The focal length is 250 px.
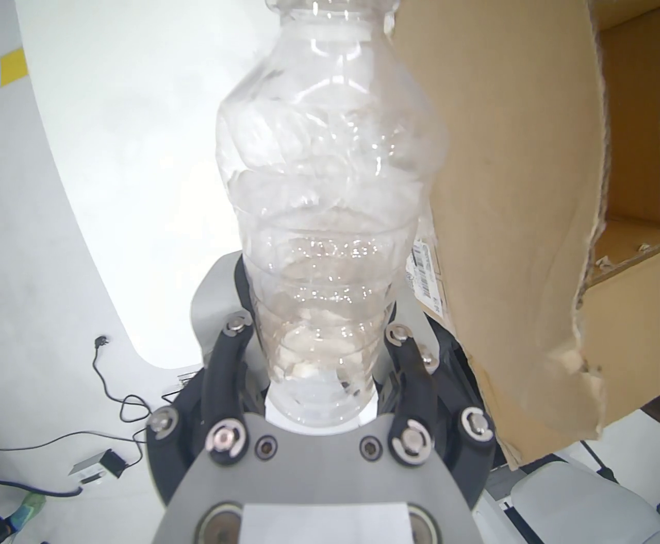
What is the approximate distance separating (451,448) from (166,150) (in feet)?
1.226

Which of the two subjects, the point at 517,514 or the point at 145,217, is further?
the point at 517,514

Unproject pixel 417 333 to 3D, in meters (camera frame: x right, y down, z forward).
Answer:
(0.039, 0.023, 0.098)

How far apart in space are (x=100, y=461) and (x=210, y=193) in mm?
1471

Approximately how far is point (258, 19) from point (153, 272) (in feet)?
1.096

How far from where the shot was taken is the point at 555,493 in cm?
38.4

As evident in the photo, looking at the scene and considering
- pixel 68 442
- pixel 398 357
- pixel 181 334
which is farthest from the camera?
pixel 68 442

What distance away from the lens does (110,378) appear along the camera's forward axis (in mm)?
1025

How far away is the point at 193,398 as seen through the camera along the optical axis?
0.257 ft

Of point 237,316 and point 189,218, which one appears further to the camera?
point 189,218

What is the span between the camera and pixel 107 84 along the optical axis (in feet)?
0.861

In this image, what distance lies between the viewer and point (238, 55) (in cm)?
27.2

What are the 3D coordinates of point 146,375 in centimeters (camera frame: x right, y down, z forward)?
(-76.2, 44.1, 104.8)

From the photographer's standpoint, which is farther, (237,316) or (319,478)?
(237,316)

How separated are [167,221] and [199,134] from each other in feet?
0.374

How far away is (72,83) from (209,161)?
0.184 metres

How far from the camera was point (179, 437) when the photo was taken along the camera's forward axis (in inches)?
2.62

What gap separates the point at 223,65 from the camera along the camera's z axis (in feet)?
0.895

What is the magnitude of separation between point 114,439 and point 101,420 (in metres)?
0.111

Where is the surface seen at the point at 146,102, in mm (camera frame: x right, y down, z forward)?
(-204, -202, 273)

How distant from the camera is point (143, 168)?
0.956 ft

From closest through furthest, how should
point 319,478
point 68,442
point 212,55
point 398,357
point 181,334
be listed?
point 319,478, point 398,357, point 212,55, point 181,334, point 68,442

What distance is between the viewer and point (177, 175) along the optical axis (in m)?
0.298
